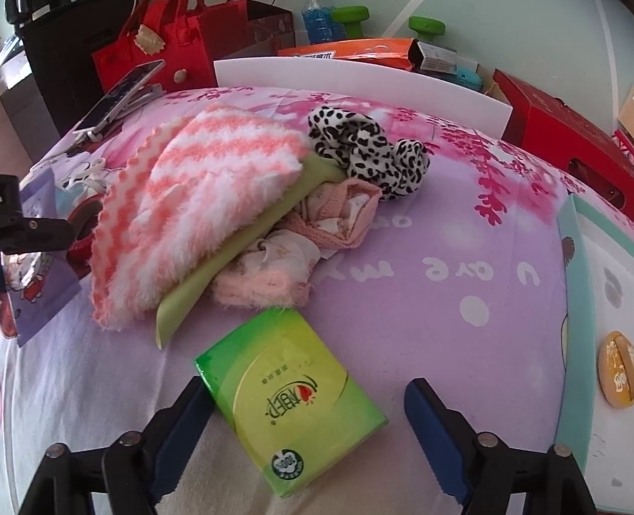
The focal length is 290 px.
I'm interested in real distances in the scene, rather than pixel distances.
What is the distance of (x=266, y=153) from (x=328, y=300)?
0.246 ft

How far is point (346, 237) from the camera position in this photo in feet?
0.47

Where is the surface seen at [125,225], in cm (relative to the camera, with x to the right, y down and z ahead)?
(-10.7, -2.2, 13.7)

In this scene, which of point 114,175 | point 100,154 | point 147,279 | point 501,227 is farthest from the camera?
point 100,154

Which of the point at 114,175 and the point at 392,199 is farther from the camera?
the point at 114,175

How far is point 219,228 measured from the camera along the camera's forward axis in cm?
10.8

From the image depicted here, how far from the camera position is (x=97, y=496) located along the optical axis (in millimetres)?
70

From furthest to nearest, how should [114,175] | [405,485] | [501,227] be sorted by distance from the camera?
[114,175] → [501,227] → [405,485]

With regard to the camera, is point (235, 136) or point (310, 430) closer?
point (310, 430)

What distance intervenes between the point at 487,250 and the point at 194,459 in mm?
199

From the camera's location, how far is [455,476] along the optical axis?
0.06 m

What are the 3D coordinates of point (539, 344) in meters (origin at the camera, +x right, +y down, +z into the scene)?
(0.129, 0.044, 0.125)

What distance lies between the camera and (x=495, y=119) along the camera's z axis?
11.09 inches

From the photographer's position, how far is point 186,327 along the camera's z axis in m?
0.13

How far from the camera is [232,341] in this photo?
109 mm

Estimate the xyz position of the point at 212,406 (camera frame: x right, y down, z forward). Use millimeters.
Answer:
(-44, 61, 103)

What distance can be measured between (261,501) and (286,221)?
131 millimetres

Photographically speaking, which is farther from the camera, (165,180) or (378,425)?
(165,180)

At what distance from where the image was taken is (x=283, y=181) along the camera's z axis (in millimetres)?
109

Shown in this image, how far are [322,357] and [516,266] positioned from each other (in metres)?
0.14

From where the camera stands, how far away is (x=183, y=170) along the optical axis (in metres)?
0.13

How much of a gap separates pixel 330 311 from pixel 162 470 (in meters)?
0.10

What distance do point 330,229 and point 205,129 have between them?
0.274ft
